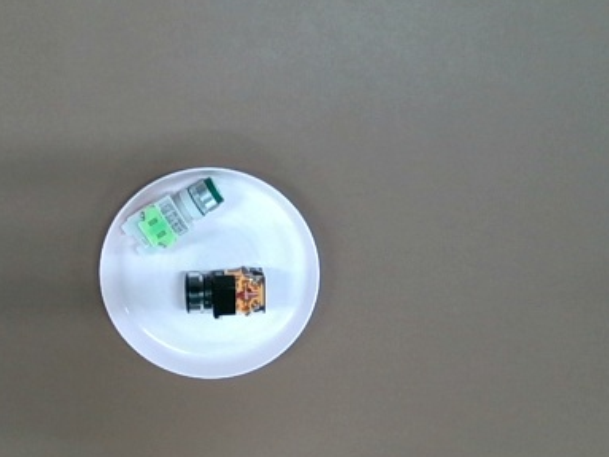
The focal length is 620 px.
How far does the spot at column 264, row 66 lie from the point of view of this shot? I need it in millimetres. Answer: 496 millimetres
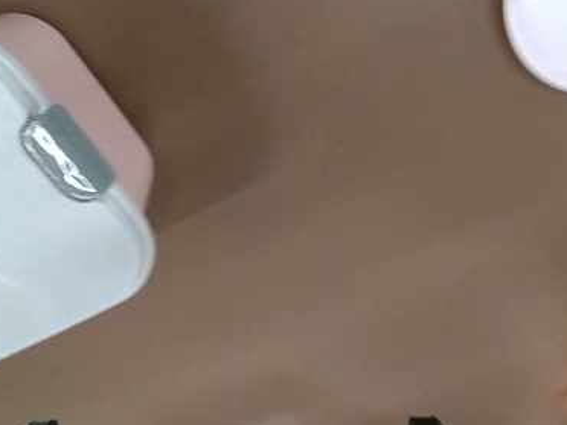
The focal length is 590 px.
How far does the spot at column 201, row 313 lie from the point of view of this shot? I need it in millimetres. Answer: 661 millimetres
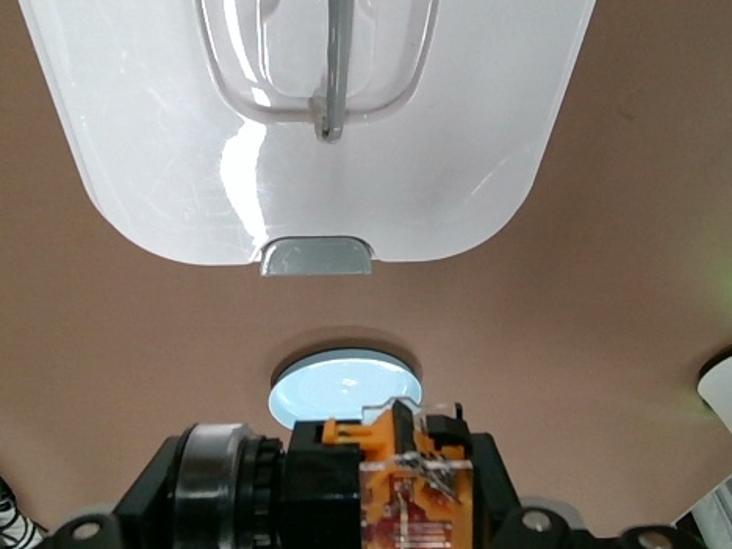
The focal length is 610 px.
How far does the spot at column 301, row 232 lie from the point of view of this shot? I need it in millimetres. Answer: 335 millimetres
